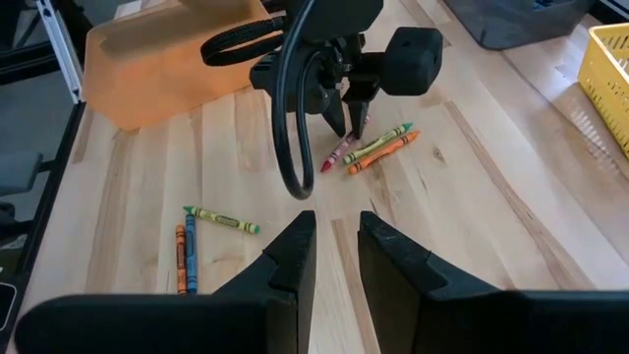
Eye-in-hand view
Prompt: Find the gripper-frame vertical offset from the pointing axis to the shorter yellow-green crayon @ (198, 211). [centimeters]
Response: down 9.9

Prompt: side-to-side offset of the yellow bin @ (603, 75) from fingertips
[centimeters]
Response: right 27.8

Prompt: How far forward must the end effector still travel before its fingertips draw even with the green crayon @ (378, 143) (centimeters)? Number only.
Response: 24.6

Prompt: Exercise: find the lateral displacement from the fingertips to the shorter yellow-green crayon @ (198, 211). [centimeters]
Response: left 13.1

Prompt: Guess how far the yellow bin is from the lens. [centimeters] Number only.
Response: 31.4

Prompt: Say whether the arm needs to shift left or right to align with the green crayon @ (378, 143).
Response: right

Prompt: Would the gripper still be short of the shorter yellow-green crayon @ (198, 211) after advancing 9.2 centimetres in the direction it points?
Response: Yes

